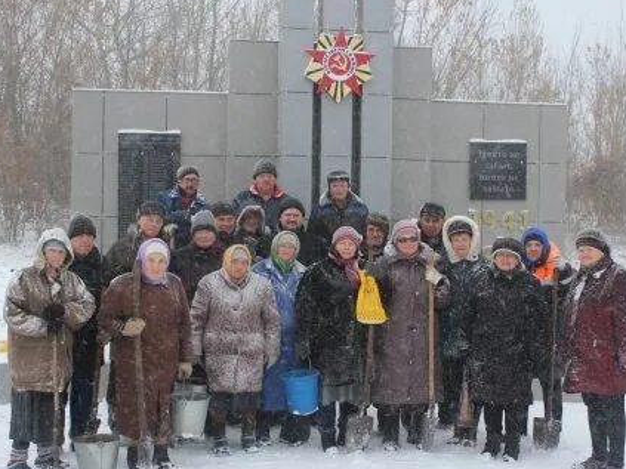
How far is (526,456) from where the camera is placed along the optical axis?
5.78 meters

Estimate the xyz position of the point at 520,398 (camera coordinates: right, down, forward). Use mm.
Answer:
(1331, 1055, 5508)

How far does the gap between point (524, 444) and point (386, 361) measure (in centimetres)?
126

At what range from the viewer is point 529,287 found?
18.4ft

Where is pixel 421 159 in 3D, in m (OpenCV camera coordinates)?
(1.15, -0.81, 9.16)

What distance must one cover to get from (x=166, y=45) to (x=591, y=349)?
18.2 meters

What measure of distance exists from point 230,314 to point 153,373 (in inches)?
24.9

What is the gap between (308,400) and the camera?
559 centimetres

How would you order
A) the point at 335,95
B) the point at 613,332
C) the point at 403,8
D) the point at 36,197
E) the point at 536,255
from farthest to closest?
the point at 403,8, the point at 36,197, the point at 335,95, the point at 536,255, the point at 613,332

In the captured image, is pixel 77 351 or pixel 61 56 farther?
pixel 61 56

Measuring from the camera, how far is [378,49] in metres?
8.84

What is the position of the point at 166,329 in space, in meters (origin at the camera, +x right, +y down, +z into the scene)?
(-0.90, 0.58, 5.29)

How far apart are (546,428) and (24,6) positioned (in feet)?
57.5

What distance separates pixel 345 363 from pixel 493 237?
4.04 metres

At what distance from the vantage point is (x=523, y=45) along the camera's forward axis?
23.9m

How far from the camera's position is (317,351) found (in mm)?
5746

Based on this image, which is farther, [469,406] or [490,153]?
[490,153]

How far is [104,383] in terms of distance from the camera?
7.01m

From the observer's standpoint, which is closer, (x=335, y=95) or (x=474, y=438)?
(x=474, y=438)

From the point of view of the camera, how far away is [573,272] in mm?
6114

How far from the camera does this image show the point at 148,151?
8.74m

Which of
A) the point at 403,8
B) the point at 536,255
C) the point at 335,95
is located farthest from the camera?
the point at 403,8

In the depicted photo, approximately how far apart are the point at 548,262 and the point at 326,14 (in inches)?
156
